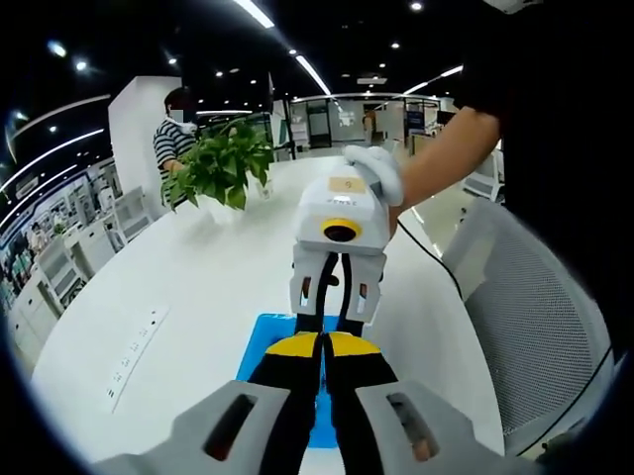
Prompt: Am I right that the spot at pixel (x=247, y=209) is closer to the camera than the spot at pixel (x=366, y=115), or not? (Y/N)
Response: Y.

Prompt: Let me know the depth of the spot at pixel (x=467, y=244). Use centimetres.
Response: Roughly 35.5 centimeters from the viewpoint.

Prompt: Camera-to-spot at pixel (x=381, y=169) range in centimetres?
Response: 14.4 centimeters or so.

